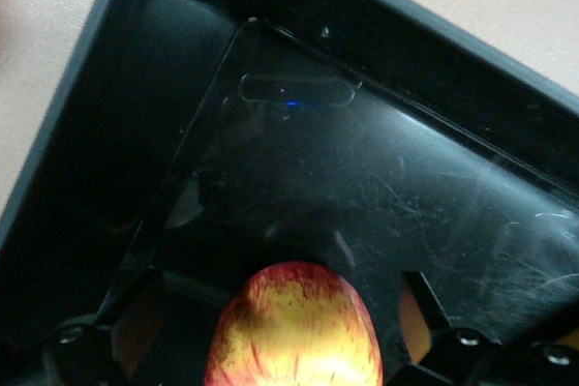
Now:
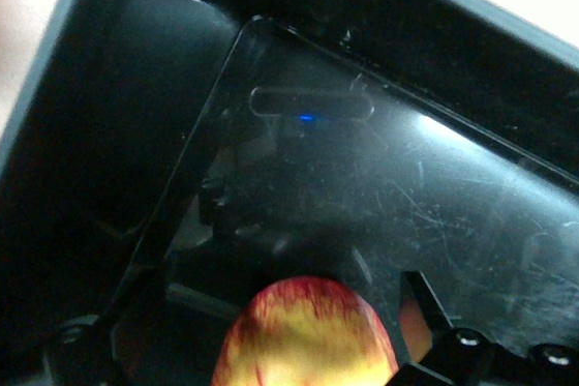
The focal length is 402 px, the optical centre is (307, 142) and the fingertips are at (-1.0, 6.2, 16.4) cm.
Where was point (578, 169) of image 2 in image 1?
[546, 167]
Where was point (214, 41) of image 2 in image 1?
[215, 39]
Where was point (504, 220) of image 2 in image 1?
[477, 211]
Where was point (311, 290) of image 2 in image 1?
[300, 273]
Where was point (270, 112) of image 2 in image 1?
[258, 98]
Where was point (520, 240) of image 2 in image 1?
[492, 229]
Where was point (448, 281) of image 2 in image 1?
[424, 266]
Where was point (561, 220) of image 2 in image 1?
[531, 212]
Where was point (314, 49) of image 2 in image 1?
[304, 46]
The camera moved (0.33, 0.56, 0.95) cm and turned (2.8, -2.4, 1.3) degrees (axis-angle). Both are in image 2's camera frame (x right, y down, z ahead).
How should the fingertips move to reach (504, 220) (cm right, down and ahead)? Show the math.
In image 1: (477, 211)
Lens distortion: small
Corrected for the turn = (477, 211) rotated by (-2.8, 2.4, -1.3) degrees = (501, 229)
Disparity in y = 229 - 220 = 9 px, too small to triangulate
Depth by eye ≈ 17.3 cm
Right of the camera = (x - centre x) * depth / focal length = (504 - 307) * 17.3 / 402 = 8.5 cm
Down from the camera = (y - centre y) * depth / focal length = (220 - 142) * 17.3 / 402 = 3.4 cm
From the fingertips = (right, down, depth) - fingertips = (8.5, 3.4, 17.3) - (-1.0, 6.2, 16.4) = (9.5, -2.8, 0.9) cm
Between the fingers? no
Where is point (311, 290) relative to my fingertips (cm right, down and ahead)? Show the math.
In image 1: (300, 273)
Lens distortion: small
Corrected for the turn = (300, 273) rotated by (-2.8, 2.4, -1.3) degrees = (320, 295)
Disparity in x = 320 - 311 = 9 px, too small to triangulate
Depth by eye ≈ 14.6 cm
Right of the camera = (x - centre x) * depth / focal length = (311 - 307) * 14.6 / 402 = 0.1 cm
Down from the camera = (y - centre y) * depth / focal length = (290 - 142) * 14.6 / 402 = 5.4 cm
From the fingertips = (right, down, depth) - fingertips = (0.1, 5.4, 14.6) - (-1.0, 6.2, 16.4) = (1.1, -0.8, -1.8) cm
Between the fingers? yes
